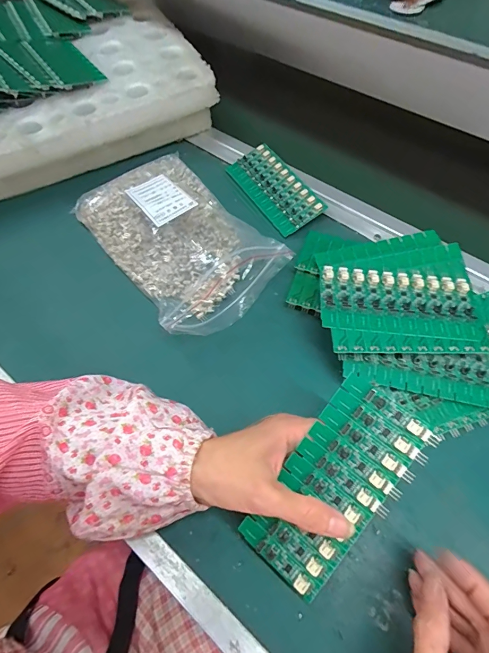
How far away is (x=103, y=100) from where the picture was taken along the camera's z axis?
18.14 inches

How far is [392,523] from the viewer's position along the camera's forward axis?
29.8 cm

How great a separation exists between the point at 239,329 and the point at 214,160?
0.265 m

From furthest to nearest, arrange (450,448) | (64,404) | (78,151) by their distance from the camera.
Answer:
(78,151) > (450,448) > (64,404)

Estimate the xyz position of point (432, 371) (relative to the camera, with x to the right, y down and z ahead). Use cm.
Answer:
(16.5, 3.8, 32.5)

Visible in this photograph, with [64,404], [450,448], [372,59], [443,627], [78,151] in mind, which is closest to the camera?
[443,627]

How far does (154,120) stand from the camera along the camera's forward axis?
0.467 m

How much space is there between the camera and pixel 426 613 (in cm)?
22.7

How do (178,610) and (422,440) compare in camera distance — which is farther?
(178,610)

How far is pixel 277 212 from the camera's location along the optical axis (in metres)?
0.443

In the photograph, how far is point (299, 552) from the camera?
255mm

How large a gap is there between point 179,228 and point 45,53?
1.370 ft

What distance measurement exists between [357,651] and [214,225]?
396mm

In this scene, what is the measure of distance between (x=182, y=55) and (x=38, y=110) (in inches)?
8.23

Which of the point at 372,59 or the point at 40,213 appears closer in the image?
the point at 40,213

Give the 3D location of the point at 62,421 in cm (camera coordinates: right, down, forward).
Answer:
(-13.9, 7.2, 28.6)

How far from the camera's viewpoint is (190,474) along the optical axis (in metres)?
0.256

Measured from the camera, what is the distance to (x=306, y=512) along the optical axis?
0.766 ft

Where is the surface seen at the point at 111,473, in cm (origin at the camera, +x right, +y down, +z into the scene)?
(-9.1, 10.0, 25.8)

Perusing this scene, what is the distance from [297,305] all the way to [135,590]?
1.105 feet

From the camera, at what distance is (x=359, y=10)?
2.365 feet

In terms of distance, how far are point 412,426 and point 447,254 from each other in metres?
0.202

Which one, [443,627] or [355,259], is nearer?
[443,627]
